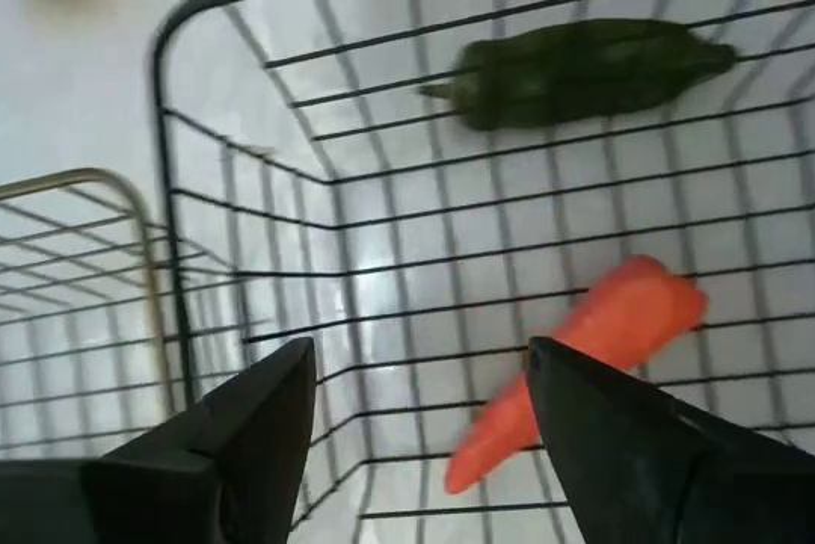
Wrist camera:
Given the gripper's current pointing direction, how far ahead of the fingertips is the orange carrot located at [631, 315]? (in millimeters) Number only.
89
Which direction and how far sideways to align the fingertips with the orange carrot located at [631, 315]? (in millimeters) Number only. Use signs: + is right.
96
